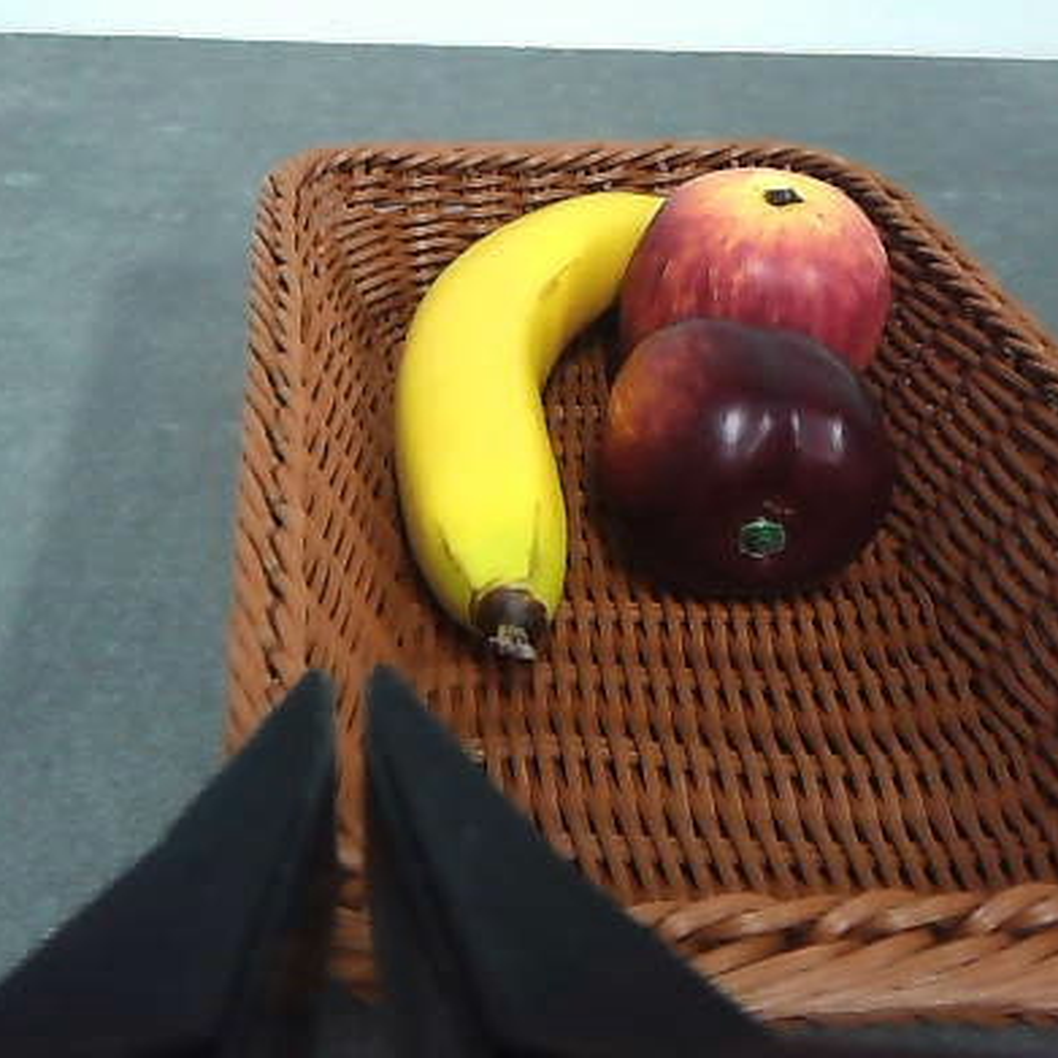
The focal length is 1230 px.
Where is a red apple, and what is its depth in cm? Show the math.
Position in the image: (764, 258)
Edges: (635, 252), (890, 276)
Span in the image = √((890 - 635)² + (276 - 252)²) = 256 px
True span ≈ 6.6 cm
Distance from the camera = focal length × true span / span in the image = 1230 × 6.6 / 256 = 31.7 cm
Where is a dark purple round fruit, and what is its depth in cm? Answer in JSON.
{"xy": [742, 450], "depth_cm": 26.8}
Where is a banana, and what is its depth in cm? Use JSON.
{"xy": [480, 412], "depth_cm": 29.0}
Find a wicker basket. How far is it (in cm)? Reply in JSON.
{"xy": [280, 575], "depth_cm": 22.2}
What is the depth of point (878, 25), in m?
0.730
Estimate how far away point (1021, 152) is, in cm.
59.2
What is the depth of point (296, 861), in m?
0.090
